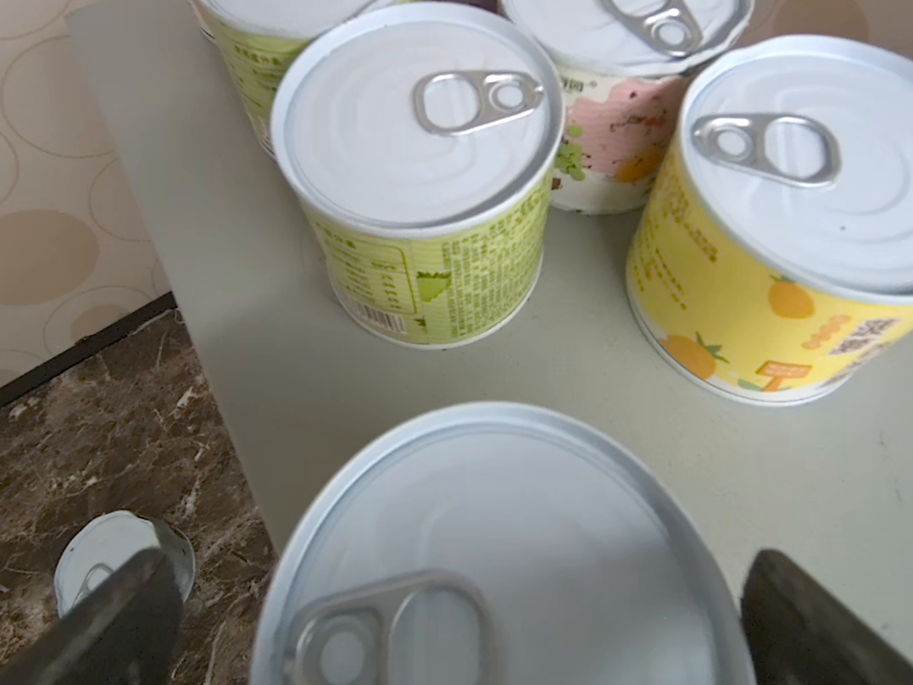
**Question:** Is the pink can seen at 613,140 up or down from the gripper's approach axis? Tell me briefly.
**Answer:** Go up.

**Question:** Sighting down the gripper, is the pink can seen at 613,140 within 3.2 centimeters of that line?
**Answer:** No

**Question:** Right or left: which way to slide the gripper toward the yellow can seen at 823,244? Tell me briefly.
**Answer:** Right for the yellow can seen at 823,244.

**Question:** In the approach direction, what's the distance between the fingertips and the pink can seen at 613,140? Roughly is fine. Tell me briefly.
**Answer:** About 11 centimeters along the axis.

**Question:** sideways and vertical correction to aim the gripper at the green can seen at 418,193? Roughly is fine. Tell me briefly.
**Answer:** Shift it 1 centimeter left and 4 centimeters up.

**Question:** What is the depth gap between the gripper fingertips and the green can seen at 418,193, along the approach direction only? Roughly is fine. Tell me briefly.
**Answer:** Around 7 centimeters forward.

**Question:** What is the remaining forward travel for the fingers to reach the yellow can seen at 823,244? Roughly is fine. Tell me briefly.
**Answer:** Still 5 centimeters.

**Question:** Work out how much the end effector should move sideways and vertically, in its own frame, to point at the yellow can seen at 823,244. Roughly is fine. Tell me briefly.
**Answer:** It's 8 centimeters right and 4 centimeters up.

